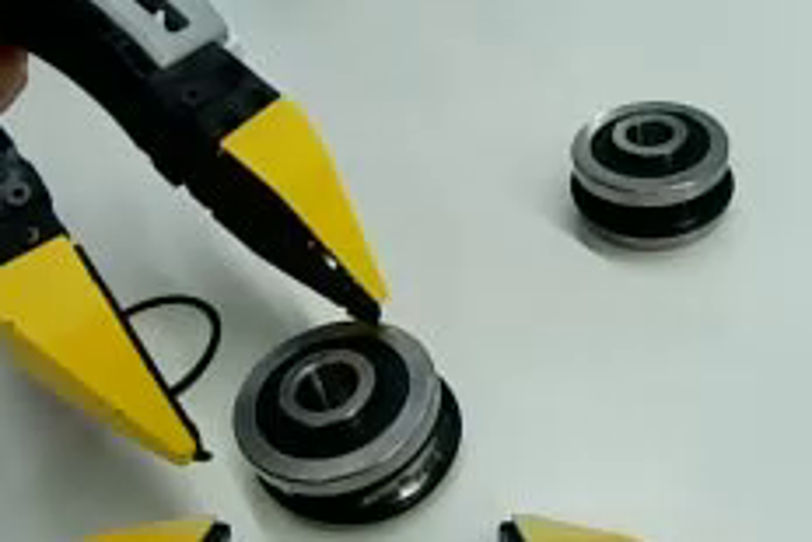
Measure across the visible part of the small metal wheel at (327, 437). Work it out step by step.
Real size ≈ 3.9 cm
Edges: (261, 482), (433, 367)
Size in the image = √((433 − 261)² + (482 − 367)²) = 207 px
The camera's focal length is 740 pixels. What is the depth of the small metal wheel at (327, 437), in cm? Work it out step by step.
Depth = focal length × real size / size in the image = 740 × 3.9 / 207 = 13.9 cm
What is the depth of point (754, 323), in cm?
14.0
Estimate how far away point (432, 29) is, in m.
0.321
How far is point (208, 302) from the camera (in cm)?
20.1
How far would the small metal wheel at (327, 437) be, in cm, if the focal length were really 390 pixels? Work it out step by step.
Depth = focal length × real size / size in the image = 390 × 3.9 / 207 = 7.3 cm
